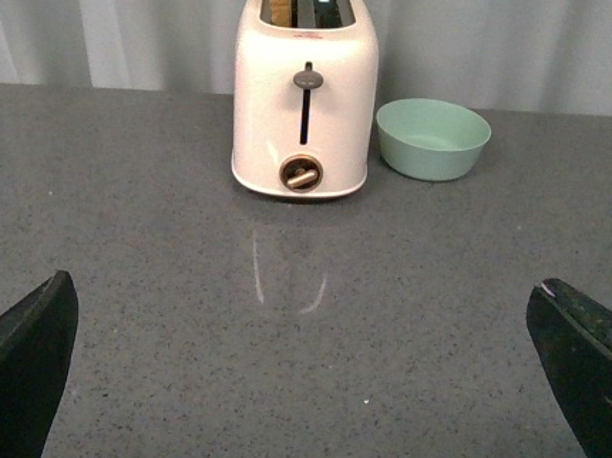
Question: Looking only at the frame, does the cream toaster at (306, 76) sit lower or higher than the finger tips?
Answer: higher

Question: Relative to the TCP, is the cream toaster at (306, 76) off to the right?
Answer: yes

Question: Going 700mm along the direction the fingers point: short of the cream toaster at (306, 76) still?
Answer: no

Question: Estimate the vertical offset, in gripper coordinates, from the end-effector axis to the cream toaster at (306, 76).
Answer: down 91mm

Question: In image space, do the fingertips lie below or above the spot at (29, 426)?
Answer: above

